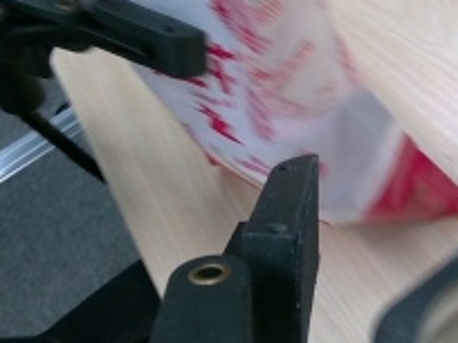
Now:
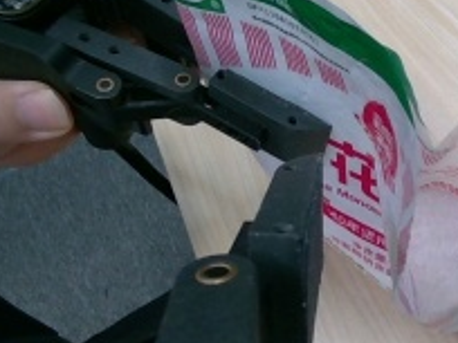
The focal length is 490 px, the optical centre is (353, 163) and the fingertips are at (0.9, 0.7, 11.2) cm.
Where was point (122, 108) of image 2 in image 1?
[10, 34]
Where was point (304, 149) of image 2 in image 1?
[180, 61]
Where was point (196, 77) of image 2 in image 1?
[77, 2]
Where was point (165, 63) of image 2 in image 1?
out of view
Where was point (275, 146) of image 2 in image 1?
[159, 60]
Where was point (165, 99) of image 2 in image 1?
[51, 24]
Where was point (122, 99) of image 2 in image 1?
[9, 25]
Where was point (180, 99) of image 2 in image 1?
[66, 23]
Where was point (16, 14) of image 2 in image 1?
out of view
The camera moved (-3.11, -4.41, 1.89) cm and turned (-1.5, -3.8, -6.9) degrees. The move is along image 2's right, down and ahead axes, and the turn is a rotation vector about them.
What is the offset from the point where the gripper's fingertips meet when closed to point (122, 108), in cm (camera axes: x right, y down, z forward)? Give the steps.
Same point in image 1: (10, 34)
Lens distortion: small
Without the rotation = (10, 34) rotated by (1.5, 3.8, 6.9) degrees = (72, -11)
Parallax in y = -11 - 108 = -119 px
Pixels from centre = -11 - 163 = -174 px
Depth = (focal length * move down - pixels from centre * move ahead) / parallax = (490 * (-4.41) - (-174) * 1.89) / (-119) = (-2160.9 - (-328.86)) / (-119) = -1832.04 / (-119) = 15.4 cm
Right of the camera = (x - centre x) * depth / focal length = (122 - 353) * 15.4 / 490 = -7.3 cm
Down from the camera = (y - centre y) * depth / focal length = (108 - 163) * 15.4 / 490 = -1.7 cm
Offset = (right, down, depth) - fingertips = (-7.3, -1.7, 15.4) - (0.9, 0.7, 11.2) = (-8.2, -2.4, 4.2) cm
Between the fingers? no
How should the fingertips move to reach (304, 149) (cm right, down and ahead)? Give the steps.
Same point in image 1: (180, 61)
Lens distortion: small
Without the rotation = (180, 61) rotated by (1.5, 3.8, 6.9) degrees = (229, 32)
Parallax in y = 32 - 149 = -117 px
Pixels from centre = 32 - 163 = -131 px
Depth = (focal length * move down - pixels from centre * move ahead) / parallax = (490 * (-4.41) - (-131) * 1.89) / (-117) = (-2160.9 - (-247.59)) / (-117) = -1913.31 / (-117) = 16.4 cm
Right of the camera = (x - centre x) * depth / focal length = (304 - 353) * 16.4 / 490 = -1.6 cm
Down from the camera = (y - centre y) * depth / focal length = (149 - 163) * 16.4 / 490 = -0.5 cm
Offset = (right, down, depth) - fingertips = (-1.6, -0.5, 16.4) - (0.9, 0.7, 11.2) = (-2.5, -1.2, 5.2) cm
Between the fingers? no
